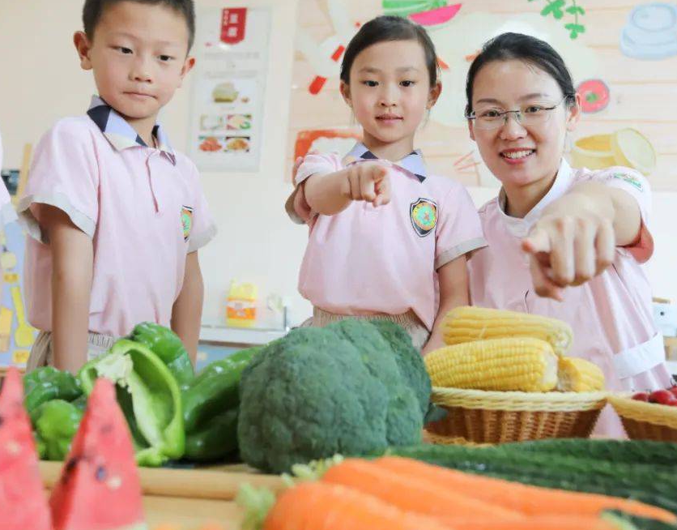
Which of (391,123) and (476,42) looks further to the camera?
(476,42)

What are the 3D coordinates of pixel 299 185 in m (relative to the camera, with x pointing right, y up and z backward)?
(-0.09, 0.18, -1.67)

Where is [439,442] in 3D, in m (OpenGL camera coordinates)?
(0.13, -0.24, -1.01)

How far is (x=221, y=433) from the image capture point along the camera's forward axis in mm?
860

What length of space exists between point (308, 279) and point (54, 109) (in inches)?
135

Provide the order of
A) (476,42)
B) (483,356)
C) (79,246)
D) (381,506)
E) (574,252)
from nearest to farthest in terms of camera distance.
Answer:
(381,506) < (574,252) < (483,356) < (79,246) < (476,42)

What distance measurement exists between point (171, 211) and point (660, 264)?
2.67m

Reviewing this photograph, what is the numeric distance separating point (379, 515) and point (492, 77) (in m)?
1.26

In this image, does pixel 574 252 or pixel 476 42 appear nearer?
pixel 574 252

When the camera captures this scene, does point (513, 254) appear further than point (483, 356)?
Yes

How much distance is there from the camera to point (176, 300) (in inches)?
70.1

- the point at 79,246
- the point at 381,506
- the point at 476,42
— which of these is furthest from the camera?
the point at 476,42

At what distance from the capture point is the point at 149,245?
5.13 ft

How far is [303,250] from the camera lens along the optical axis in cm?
399

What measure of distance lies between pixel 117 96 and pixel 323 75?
105 inches

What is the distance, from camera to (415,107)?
1623mm

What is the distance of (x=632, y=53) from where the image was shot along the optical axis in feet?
11.9

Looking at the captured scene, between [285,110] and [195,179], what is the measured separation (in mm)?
2439

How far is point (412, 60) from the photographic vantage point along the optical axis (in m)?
1.61

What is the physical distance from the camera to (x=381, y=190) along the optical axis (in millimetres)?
1181

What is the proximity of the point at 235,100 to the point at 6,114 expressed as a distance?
1.54m

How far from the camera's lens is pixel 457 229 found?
165 cm

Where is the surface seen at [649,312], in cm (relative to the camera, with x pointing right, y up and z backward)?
(64, -10, -156)
